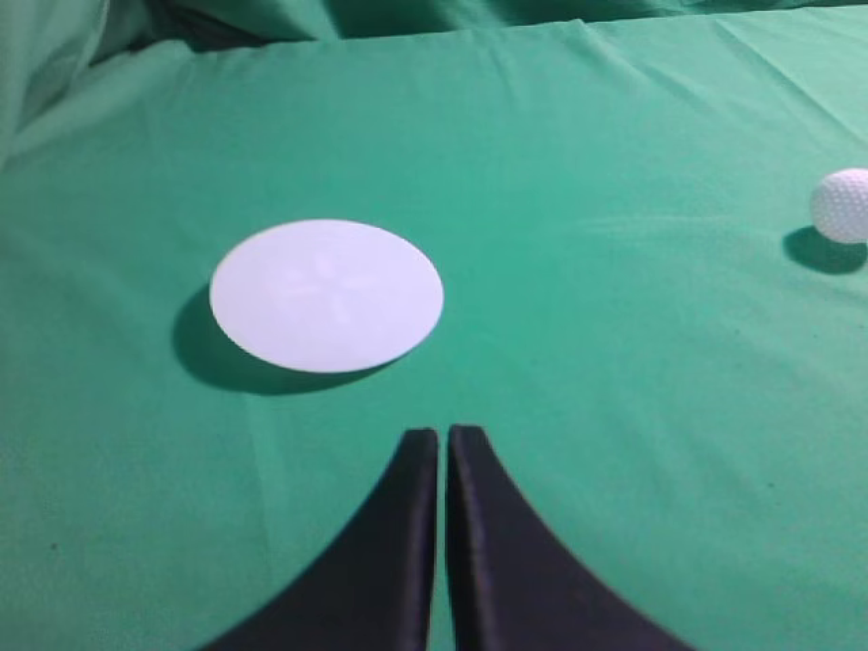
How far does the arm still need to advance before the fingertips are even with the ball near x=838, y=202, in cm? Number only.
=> 24.0
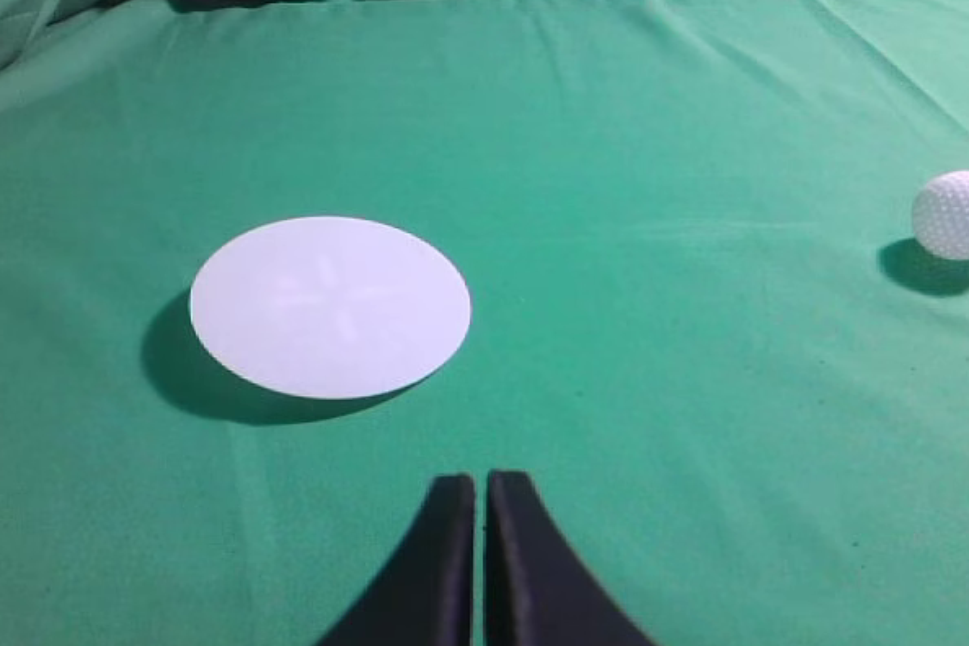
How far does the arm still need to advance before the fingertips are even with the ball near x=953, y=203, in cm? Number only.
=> 24.0
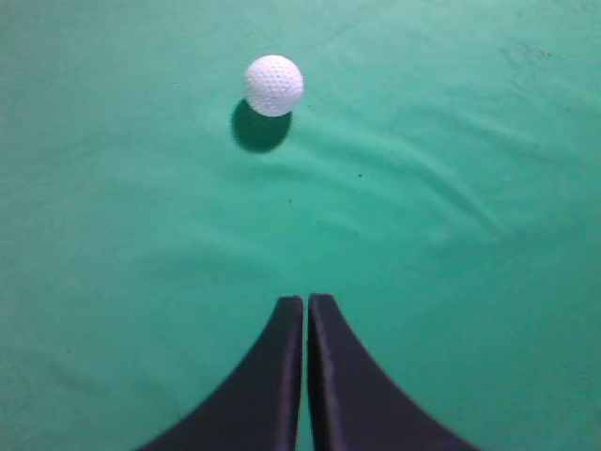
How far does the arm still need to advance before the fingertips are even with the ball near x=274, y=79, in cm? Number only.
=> 19.3
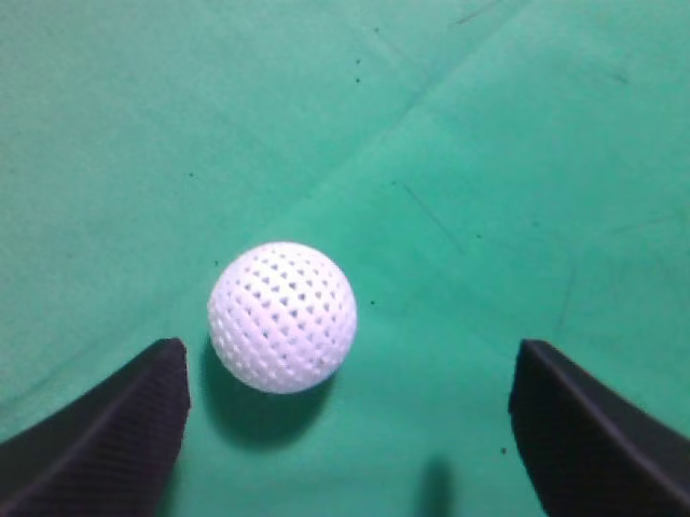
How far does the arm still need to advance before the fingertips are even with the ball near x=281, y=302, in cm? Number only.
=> 1.0
